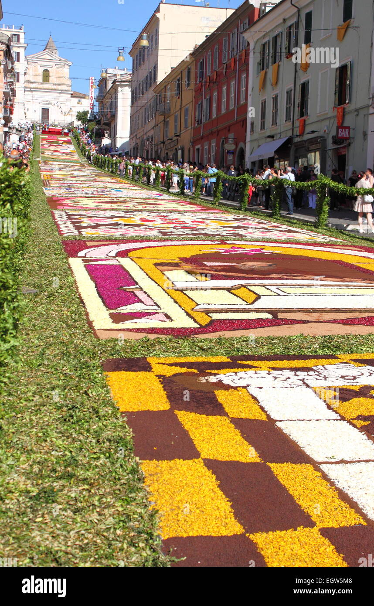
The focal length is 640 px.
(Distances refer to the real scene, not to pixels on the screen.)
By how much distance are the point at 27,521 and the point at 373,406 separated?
225 cm

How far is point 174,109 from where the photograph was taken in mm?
55250

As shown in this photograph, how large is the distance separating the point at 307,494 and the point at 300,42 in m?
29.2

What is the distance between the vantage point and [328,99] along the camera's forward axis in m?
25.9

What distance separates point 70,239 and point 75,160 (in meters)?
42.5

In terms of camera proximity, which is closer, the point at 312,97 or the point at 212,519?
the point at 212,519

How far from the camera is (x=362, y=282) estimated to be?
28.5ft

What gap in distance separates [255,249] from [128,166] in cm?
2889

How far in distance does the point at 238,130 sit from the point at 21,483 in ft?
122

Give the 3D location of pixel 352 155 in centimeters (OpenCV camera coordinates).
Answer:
(604, -537, 2350)

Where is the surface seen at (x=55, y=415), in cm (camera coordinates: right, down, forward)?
(-72, 61, 352)

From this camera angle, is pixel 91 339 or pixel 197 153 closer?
pixel 91 339

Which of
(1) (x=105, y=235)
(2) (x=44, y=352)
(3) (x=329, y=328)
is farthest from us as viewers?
(1) (x=105, y=235)

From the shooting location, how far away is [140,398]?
13.0ft

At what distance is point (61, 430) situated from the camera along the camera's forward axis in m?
3.32

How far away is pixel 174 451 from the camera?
3244 mm

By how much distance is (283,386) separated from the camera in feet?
13.9

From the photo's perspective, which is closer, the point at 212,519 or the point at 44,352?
the point at 212,519

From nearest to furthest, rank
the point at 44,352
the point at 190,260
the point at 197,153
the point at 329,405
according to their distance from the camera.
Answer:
the point at 329,405
the point at 44,352
the point at 190,260
the point at 197,153

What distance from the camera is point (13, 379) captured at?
4059 millimetres

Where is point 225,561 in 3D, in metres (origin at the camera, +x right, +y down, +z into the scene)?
(0.14, 0.96, 2.39)

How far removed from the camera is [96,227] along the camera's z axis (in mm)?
14023

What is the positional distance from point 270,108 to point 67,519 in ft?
106
